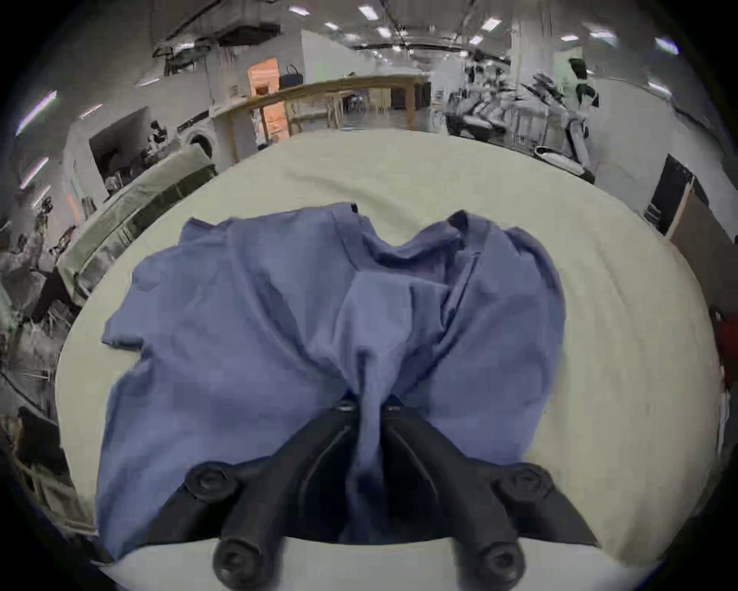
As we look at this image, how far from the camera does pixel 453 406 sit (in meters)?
0.117
